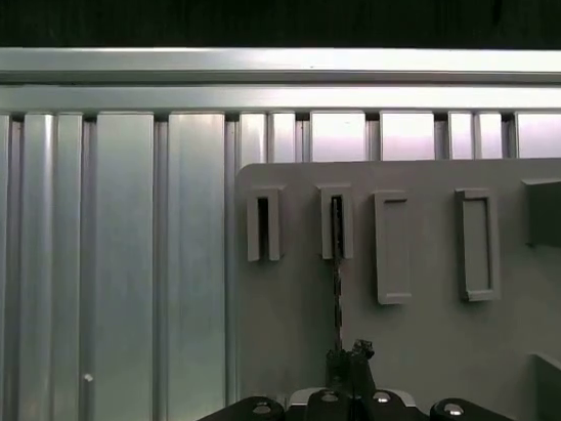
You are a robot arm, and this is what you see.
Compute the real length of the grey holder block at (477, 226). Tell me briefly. Looks like 2.3in.
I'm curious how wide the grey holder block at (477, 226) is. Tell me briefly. Looks like 0.8in.
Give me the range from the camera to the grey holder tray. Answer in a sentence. The grey holder tray sits about 8.7in away.
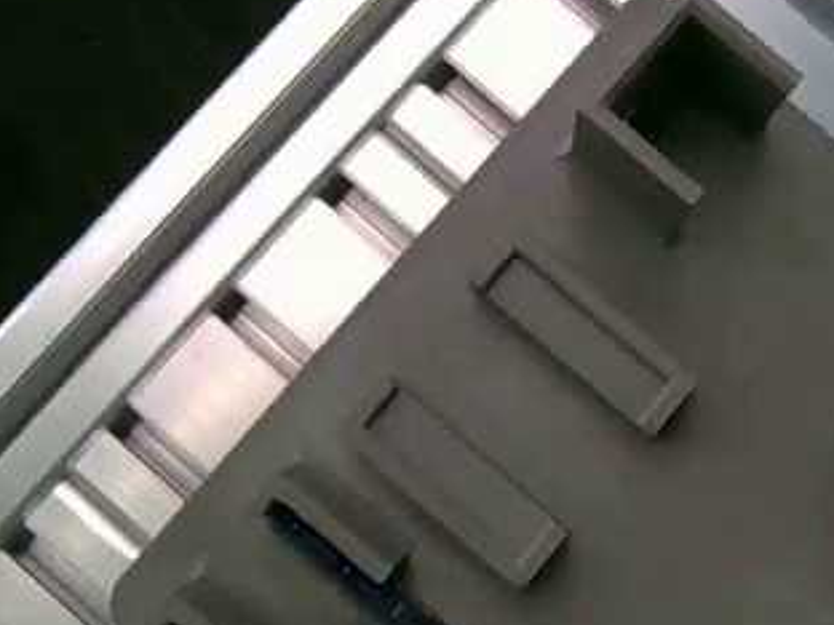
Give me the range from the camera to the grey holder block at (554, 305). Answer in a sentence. The grey holder block at (554, 305) sits about 10.0in away.
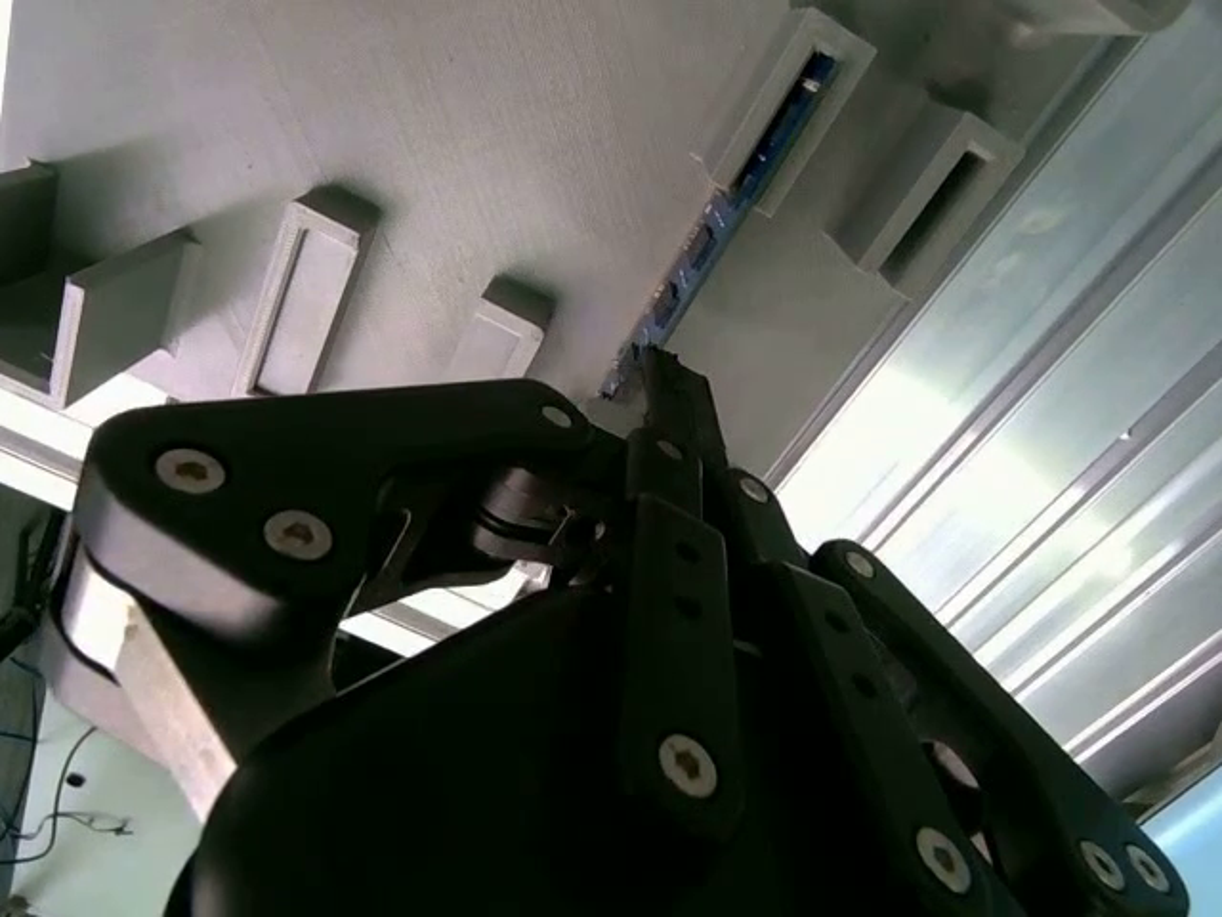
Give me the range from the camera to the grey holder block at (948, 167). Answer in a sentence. The grey holder block at (948, 167) sits about 5.8in away.
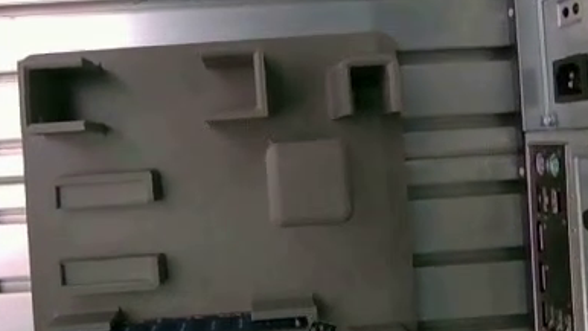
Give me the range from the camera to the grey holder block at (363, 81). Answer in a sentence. The grey holder block at (363, 81) sits about 13.2in away.
